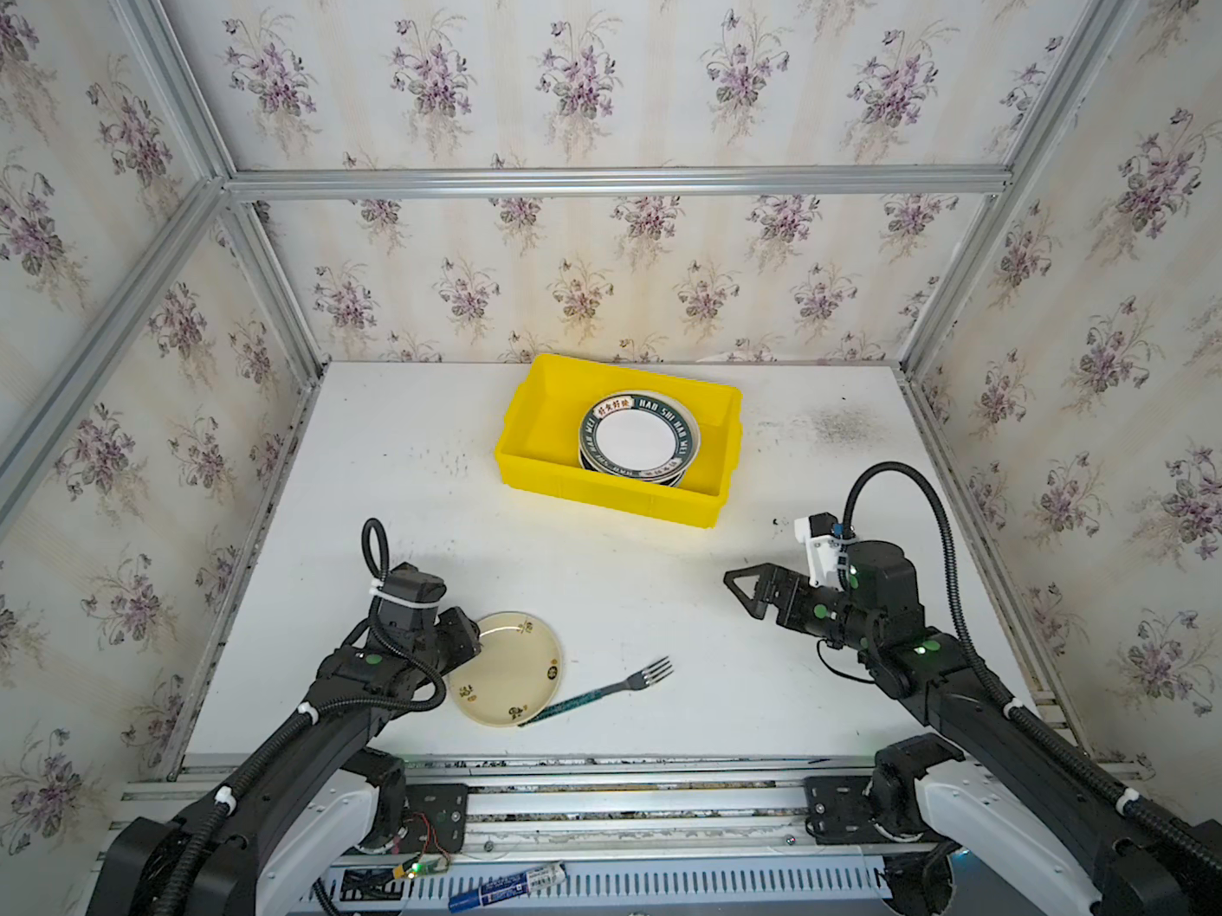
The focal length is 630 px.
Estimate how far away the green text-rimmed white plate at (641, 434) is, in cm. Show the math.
Endpoints: (582, 423), (700, 446)
Real size ≈ 19.6 cm
Size in pixels = √((700 − 582)² + (446 − 423)²) = 120 px
Depth = focal length × real size / size in pixels = 630 × 19.6 / 120 = 102.9 cm
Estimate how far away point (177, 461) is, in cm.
88.7
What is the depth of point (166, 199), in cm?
86.0
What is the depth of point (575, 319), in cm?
121.6
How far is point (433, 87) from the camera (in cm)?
93.2
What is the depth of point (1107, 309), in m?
0.84
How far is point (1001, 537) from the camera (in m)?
1.04
